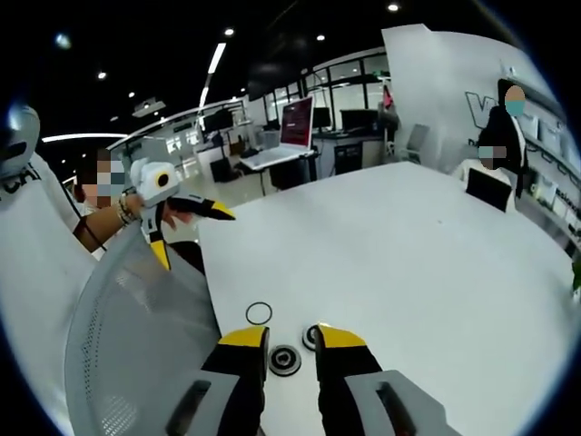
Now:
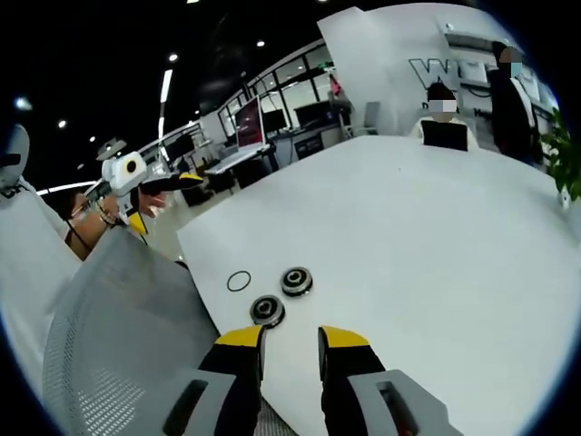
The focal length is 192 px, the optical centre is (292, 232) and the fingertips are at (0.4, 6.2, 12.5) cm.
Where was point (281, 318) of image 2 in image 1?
[296, 371]
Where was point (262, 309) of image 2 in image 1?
[281, 359]
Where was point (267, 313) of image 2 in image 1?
[285, 365]
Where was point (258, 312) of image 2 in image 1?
[276, 362]
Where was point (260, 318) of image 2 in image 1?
[278, 368]
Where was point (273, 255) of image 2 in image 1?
[295, 285]
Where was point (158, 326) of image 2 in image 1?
[168, 334]
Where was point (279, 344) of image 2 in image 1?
[289, 391]
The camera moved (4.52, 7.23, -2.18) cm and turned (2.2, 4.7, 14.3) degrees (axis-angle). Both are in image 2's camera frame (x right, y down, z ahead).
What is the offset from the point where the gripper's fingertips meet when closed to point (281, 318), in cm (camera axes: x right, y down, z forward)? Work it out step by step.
Match in image 1: (296, 371)
Lens distortion: too large to triangulate
Estimated depth ≈ 21.1 cm
Right of the camera ≈ -1.3 cm
Down from the camera ≈ 10.2 cm
Offset = (right, down, depth) − fingertips = (-1.3, 10.2, 21.1) − (0.4, 6.2, 12.5) = (-1.7, 4.0, 8.6) cm
Is that point where the fingertips would close? no
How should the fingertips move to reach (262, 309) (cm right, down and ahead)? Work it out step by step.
Match in image 1: (281, 359)
Lens distortion: too large to triangulate
Estimated depth ≈ 21.6 cm
Right of the camera ≈ -3.5 cm
Down from the camera ≈ 9.3 cm
Offset = (right, down, depth) − fingertips = (-3.5, 9.3, 21.6) − (0.4, 6.2, 12.5) = (-3.9, 3.1, 9.1) cm
Is that point where the fingertips would close? no
